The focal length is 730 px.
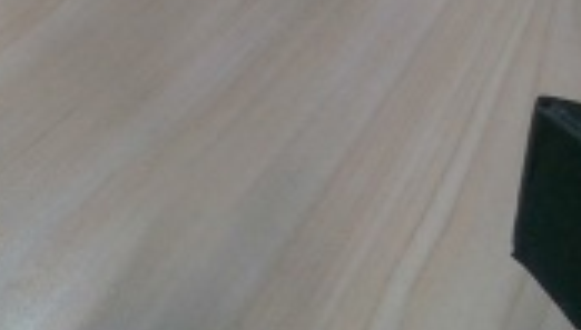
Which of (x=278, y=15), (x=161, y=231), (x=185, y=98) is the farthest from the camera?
(x=278, y=15)

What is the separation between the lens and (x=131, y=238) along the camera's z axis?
0.15m

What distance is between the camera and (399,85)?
0.19 metres

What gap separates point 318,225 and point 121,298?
4.5 centimetres

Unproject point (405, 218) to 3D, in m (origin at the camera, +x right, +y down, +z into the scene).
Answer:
(0.024, 0.011, 0.167)

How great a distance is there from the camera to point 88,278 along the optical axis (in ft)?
0.47

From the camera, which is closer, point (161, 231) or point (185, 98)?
point (161, 231)

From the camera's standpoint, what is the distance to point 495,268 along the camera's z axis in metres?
0.17

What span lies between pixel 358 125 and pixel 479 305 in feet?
0.16

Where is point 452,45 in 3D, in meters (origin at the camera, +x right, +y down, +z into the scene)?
(0.043, -0.033, 0.202)

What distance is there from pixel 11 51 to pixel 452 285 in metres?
0.11

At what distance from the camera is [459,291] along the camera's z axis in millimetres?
160

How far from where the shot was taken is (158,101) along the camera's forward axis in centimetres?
17.0

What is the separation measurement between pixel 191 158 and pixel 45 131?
0.03m

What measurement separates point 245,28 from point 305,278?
70mm

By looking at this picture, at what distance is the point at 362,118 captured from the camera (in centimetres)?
18.1

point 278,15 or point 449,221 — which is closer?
point 449,221

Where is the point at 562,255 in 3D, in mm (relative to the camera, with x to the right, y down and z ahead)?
(31, 10, 91)

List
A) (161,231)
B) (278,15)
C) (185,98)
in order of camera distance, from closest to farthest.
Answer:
(161,231)
(185,98)
(278,15)

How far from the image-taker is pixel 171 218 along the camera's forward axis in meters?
0.15

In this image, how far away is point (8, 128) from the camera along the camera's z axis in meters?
0.16

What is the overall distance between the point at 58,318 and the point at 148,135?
47 mm
